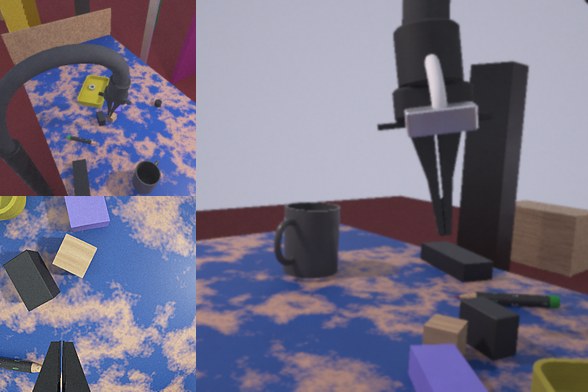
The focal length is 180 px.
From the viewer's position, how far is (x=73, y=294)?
218mm

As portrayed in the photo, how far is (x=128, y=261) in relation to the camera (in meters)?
0.213

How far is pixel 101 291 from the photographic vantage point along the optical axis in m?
0.218

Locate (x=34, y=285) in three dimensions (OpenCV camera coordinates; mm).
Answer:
(-62, -9, 171)

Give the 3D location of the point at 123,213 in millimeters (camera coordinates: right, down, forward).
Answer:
(34, -96, 204)

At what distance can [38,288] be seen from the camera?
171 millimetres

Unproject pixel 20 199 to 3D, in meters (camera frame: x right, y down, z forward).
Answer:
(-0.085, -0.112, 0.178)

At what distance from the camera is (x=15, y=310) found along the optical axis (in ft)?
0.716

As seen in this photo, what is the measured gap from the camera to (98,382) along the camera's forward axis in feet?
0.787

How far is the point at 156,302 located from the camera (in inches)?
8.78

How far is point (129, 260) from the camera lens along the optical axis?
8.40 inches

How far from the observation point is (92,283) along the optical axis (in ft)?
0.709
